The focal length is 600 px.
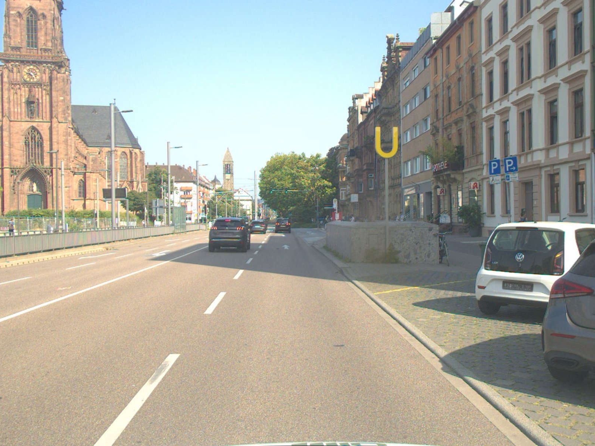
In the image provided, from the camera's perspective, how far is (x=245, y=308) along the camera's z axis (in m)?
10.3

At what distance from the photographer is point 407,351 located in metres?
7.15

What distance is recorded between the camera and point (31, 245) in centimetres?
2619

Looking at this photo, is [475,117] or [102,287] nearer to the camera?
[102,287]

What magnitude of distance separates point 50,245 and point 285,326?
74.9 ft

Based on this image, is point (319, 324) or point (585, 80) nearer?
point (319, 324)

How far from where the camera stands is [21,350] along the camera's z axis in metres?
7.01

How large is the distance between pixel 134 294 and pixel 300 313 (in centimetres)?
398

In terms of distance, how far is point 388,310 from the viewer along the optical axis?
10.2 metres

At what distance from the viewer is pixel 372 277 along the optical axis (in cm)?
1568

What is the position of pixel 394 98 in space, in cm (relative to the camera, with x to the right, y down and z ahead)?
(1143, -1396, 7019)

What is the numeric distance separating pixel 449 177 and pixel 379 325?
38.8 m

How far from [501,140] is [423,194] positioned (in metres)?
20.2

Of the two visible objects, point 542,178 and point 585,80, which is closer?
point 585,80

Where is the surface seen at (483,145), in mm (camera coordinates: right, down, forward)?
(12406, -4918, 39704)

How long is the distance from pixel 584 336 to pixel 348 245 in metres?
16.7

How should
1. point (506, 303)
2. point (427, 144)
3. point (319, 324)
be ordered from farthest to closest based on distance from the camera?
point (427, 144) > point (506, 303) > point (319, 324)

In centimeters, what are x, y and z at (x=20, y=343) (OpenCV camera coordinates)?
(-337, 140, 736)

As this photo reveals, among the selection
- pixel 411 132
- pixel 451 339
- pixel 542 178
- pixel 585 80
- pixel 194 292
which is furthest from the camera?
pixel 411 132

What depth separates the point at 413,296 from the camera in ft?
38.9

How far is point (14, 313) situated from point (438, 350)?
6.81 m

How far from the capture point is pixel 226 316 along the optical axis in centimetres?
961

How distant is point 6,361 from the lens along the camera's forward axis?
6.51m
